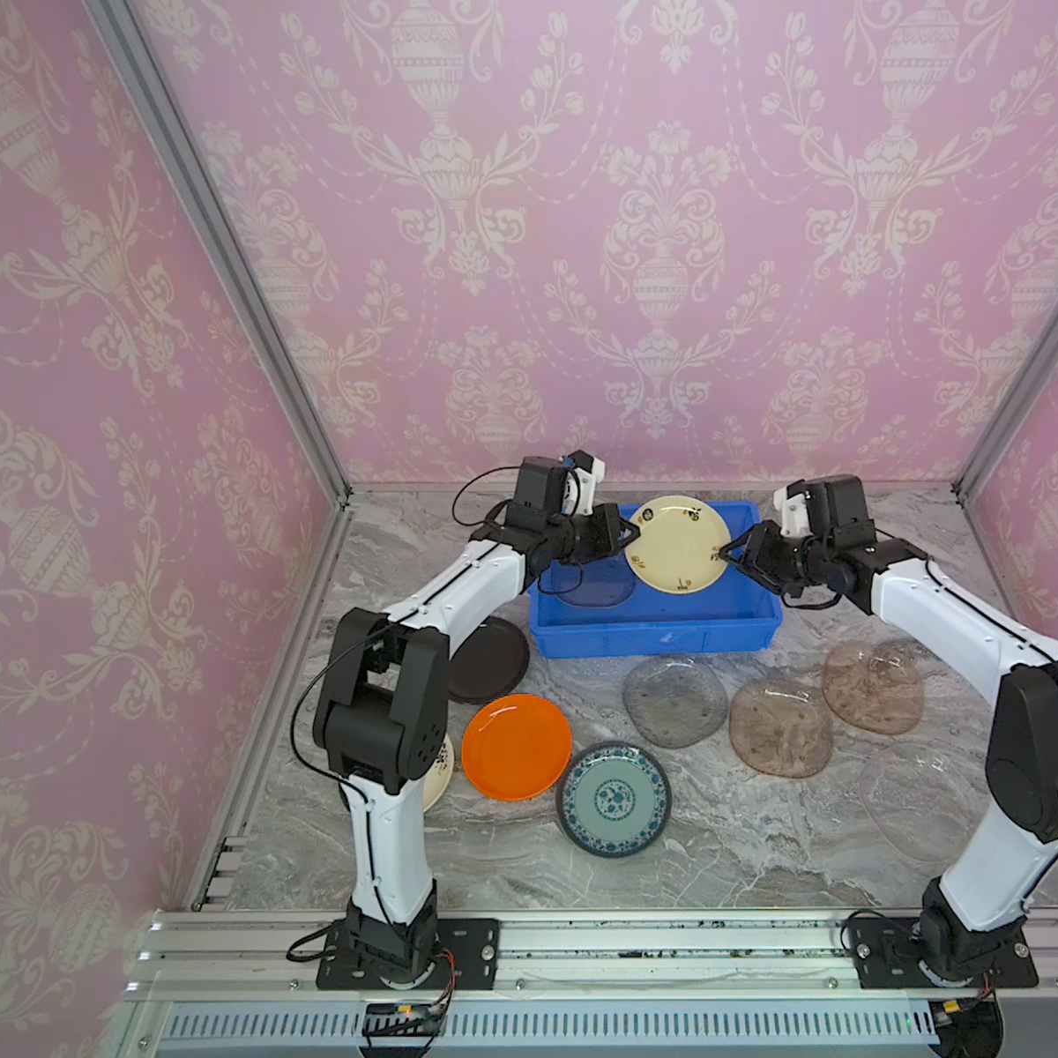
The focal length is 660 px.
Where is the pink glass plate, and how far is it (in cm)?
(868, 688), 97.6 cm
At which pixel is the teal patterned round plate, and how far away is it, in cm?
(614, 800), 86.6 cm
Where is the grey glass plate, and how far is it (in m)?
(675, 701), 0.961 m
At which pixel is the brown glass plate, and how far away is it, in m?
(781, 726), 0.936 m
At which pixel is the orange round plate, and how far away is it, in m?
(526, 751), 0.896 m
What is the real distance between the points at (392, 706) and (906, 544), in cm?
52.6
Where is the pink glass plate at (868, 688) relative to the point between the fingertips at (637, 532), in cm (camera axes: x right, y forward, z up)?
34.6, 3.4, -23.0
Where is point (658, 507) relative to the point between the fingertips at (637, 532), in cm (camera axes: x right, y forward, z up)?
3.1, 0.8, 3.7
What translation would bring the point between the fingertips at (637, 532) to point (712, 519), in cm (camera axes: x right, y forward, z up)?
10.9, 0.0, 1.9
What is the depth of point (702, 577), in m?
0.898
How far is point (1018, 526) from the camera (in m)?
1.132
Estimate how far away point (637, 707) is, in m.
0.951
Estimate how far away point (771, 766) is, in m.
0.897
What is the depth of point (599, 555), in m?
0.852
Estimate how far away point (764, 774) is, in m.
0.884
